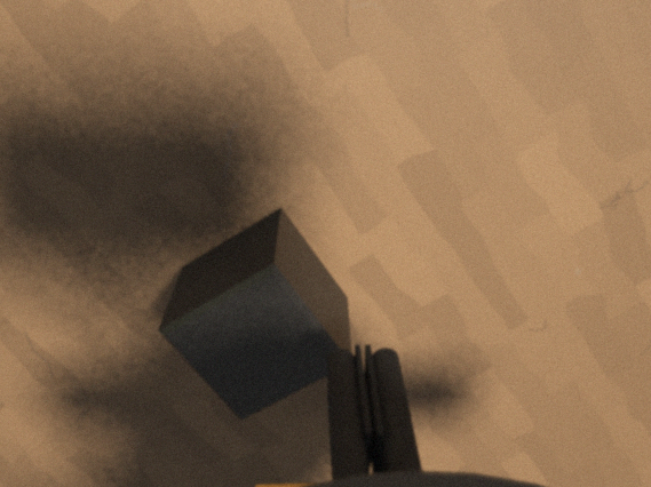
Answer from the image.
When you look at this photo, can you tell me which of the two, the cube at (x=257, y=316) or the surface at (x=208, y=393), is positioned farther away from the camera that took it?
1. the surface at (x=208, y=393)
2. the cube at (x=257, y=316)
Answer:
1
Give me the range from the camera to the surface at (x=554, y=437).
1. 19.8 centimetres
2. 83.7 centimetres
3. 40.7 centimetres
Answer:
1
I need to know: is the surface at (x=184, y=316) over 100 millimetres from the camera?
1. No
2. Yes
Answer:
2
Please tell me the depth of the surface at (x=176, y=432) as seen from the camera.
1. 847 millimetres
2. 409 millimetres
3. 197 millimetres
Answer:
3
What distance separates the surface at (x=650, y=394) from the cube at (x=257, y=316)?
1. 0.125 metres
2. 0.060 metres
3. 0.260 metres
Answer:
1
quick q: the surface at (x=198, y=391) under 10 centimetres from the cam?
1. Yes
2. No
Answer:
2
